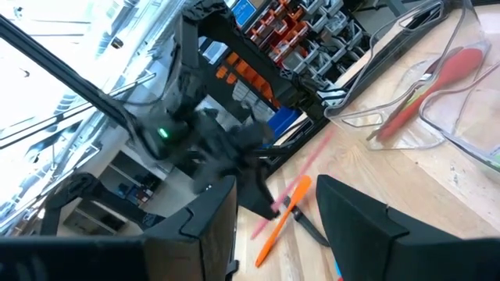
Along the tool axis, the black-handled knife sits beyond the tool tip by 30.0 cm.
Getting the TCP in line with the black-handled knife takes 8.4 cm to the right and 25.0 cm down.
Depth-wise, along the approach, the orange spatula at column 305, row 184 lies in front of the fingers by 36.2 cm.
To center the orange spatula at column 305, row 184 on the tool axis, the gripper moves 10.1 cm to the right and 21.1 cm down.
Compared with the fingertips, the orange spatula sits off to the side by 10.1 cm to the right.
